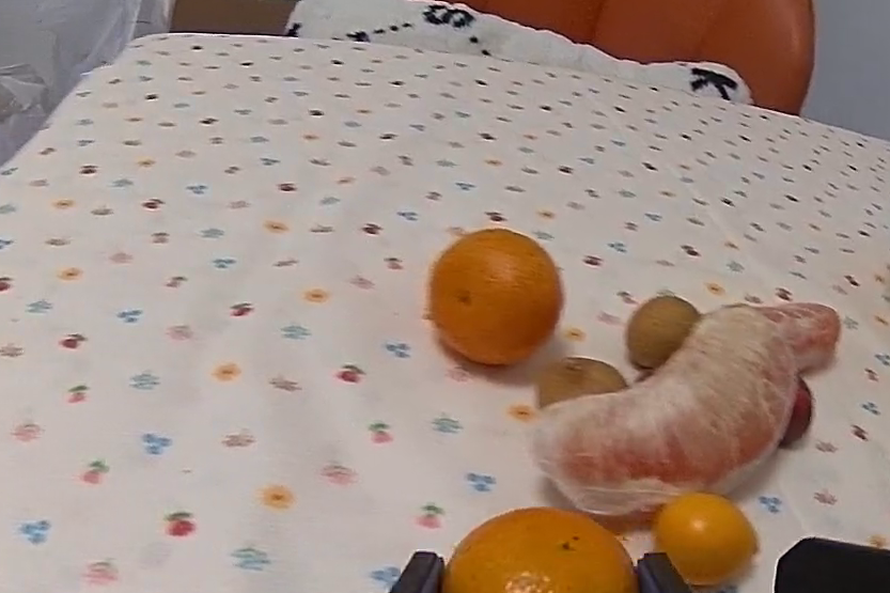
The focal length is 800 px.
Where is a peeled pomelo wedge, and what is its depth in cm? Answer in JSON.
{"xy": [705, 418], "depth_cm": 21.3}
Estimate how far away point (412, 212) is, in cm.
31.7
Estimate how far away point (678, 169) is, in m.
0.425
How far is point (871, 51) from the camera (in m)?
1.435
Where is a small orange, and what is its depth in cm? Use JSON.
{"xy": [540, 587], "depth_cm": 13.1}
